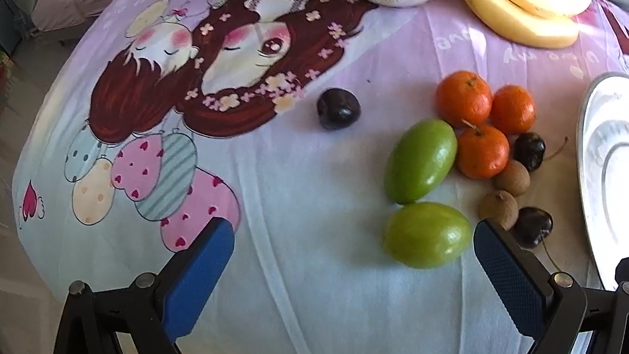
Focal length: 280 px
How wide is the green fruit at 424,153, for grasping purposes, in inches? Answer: about 1.4 inches
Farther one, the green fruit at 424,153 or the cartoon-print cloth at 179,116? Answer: the cartoon-print cloth
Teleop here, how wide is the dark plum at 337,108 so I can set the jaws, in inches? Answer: about 1.1 inches
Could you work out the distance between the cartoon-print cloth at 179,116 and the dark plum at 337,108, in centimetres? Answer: about 13.9 centimetres
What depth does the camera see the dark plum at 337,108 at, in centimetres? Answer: about 18.4 centimetres
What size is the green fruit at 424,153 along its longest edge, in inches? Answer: about 2.3 inches
